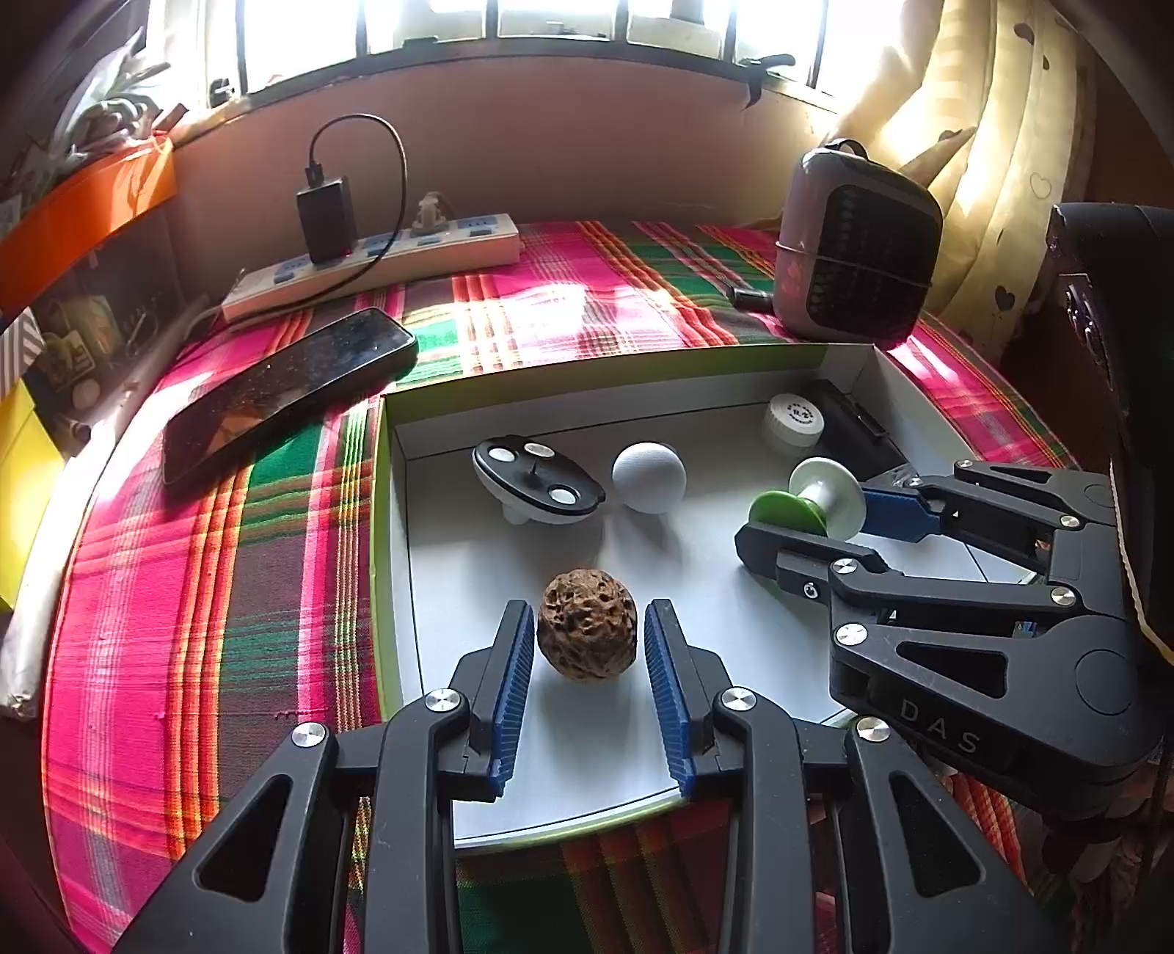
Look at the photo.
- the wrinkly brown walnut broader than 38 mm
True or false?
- false
